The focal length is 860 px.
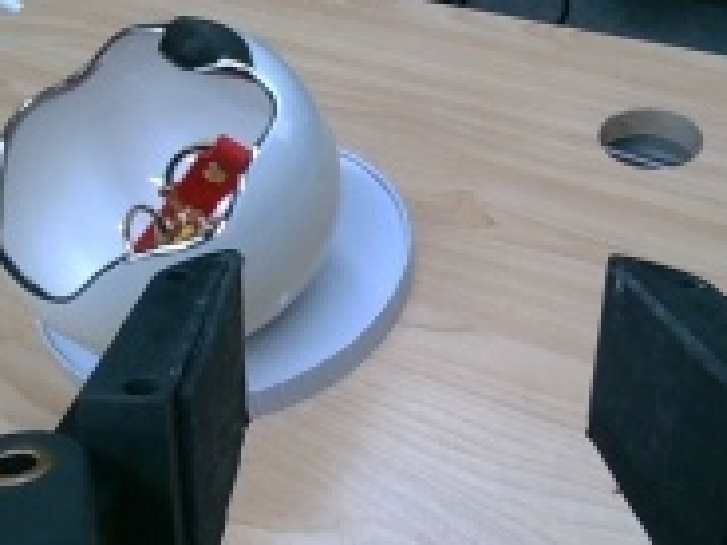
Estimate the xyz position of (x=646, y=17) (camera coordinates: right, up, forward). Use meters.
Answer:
(0.542, 0.489, 1.664)

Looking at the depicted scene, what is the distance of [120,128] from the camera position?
372 mm

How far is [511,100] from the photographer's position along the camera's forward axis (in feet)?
1.513

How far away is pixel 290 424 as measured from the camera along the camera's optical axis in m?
0.328

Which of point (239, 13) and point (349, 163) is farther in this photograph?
point (239, 13)

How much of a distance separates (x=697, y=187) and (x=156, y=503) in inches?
14.57

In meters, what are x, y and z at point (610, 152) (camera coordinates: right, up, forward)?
(0.128, 0.062, 0.450)

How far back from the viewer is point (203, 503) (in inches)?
3.17

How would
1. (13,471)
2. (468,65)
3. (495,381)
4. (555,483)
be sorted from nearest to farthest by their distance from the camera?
(13,471), (555,483), (495,381), (468,65)

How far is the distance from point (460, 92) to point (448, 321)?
167mm

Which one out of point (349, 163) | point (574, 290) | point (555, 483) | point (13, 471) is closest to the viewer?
point (13, 471)

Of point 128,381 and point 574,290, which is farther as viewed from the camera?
point 574,290

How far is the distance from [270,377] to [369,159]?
5.98 inches

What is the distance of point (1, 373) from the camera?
36.4 cm

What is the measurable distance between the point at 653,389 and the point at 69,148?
0.321m

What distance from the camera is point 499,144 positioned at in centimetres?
43.5

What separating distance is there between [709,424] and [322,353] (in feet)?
0.848

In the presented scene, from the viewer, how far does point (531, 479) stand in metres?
0.301

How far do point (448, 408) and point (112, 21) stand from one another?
0.386 meters

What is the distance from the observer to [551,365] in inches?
13.20

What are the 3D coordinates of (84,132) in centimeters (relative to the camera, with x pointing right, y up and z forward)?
(-11.9, 6.0, 36.6)

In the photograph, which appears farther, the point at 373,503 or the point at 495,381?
the point at 495,381

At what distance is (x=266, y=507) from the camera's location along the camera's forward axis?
0.305 metres
